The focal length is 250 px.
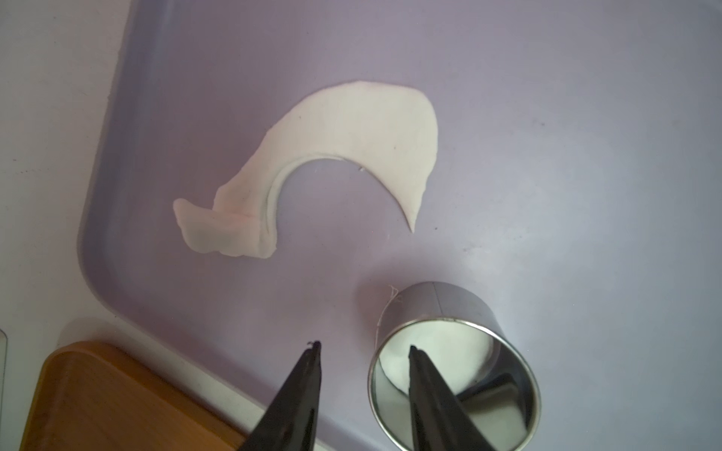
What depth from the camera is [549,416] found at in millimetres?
138

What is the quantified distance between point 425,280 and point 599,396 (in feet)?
0.35

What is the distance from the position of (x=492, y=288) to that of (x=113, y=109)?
0.22 meters

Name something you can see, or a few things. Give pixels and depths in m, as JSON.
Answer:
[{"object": "lilac mat", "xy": [547, 156], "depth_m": 0.113}, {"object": "round white wrapper", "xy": [449, 343], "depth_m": 0.138}, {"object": "small steel cup", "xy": [465, 304], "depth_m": 0.113}]

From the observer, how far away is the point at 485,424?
12.0cm

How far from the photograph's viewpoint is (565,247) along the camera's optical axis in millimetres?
120

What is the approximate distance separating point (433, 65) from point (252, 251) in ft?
0.42

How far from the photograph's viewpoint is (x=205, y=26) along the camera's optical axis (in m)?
0.12

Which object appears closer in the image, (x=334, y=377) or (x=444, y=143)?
(x=444, y=143)

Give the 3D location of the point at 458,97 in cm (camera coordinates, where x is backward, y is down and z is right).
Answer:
(-11.3, -5.2, 4.4)

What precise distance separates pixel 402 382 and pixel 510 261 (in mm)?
88

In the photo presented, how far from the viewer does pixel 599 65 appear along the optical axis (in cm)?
10.4

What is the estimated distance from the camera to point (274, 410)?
6.6 cm

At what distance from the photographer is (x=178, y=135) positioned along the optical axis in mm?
136

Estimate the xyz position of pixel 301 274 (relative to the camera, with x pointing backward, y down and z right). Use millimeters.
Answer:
(-142, 28, -34)

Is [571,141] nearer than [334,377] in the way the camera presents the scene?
Yes

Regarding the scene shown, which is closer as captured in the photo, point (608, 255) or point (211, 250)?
point (608, 255)

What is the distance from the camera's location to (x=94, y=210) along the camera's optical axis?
152 millimetres
